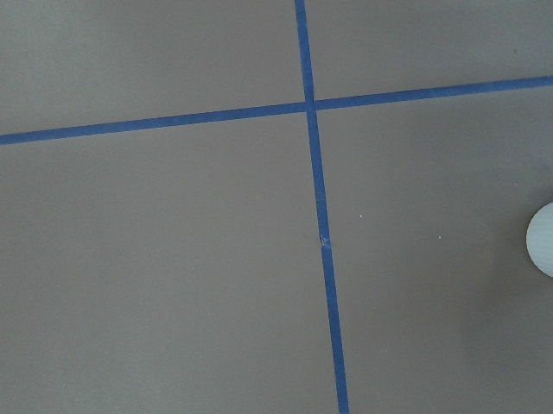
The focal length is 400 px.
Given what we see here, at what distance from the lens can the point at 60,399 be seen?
39.7 centimetres

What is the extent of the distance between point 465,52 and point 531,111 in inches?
3.43

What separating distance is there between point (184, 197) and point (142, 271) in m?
0.09

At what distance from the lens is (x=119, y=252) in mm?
398

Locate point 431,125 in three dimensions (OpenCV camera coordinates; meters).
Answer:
(0.151, -0.082, 0.394)

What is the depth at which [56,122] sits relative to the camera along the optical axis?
0.40m

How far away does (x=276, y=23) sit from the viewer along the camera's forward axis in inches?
15.70

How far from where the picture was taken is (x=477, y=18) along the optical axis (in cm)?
39.4

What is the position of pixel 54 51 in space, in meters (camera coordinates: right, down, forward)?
(-0.224, -0.160, 0.403)

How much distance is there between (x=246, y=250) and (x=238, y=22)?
0.744ft

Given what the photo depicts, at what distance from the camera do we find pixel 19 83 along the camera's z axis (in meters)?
0.40

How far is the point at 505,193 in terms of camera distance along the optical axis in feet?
1.28

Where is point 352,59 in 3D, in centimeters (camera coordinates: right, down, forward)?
(7.5, -14.8, 39.7)

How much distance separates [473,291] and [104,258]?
36.4 centimetres

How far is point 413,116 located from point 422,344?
0.22 m

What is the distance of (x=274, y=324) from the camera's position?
393 mm

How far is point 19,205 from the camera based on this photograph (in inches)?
15.81

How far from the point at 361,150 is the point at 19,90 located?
348mm
